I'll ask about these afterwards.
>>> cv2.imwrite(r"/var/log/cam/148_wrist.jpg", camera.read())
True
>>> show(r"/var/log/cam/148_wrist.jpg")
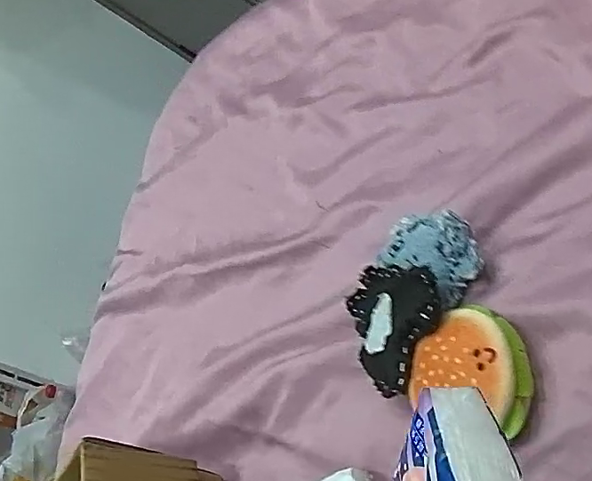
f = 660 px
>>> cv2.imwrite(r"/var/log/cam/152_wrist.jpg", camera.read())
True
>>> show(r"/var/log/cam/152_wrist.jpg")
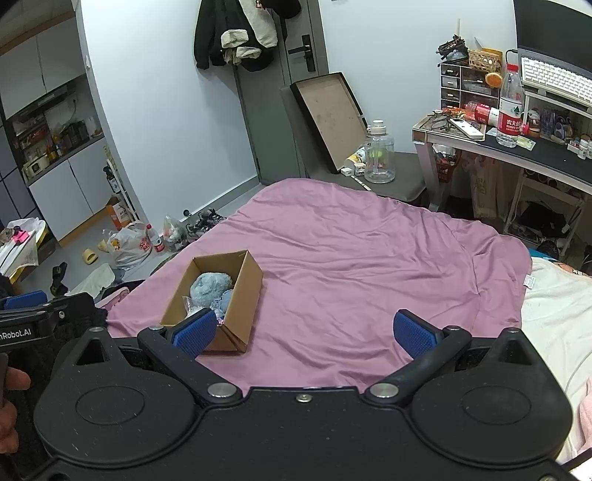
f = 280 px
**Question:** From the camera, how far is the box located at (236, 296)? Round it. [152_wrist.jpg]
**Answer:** ~49 centimetres.

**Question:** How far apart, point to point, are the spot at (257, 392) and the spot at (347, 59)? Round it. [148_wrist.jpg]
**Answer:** ~25 centimetres.

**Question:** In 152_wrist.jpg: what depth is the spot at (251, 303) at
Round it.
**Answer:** ~53 centimetres.

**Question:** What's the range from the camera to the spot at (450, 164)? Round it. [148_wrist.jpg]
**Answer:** ~35 centimetres.

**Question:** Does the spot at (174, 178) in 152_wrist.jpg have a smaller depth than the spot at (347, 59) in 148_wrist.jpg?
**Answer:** No.

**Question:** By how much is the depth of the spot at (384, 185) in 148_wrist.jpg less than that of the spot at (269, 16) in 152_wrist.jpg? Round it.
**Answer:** 70 centimetres.

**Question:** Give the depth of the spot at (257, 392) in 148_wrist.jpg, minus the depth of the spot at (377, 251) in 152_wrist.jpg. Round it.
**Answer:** -26 centimetres.

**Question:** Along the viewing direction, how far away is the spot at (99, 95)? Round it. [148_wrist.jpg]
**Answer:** ~166 centimetres.

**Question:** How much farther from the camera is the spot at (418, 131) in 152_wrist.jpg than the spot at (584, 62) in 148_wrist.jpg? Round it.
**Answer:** 35 centimetres.

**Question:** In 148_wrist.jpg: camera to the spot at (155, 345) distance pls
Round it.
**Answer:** ~54 centimetres.

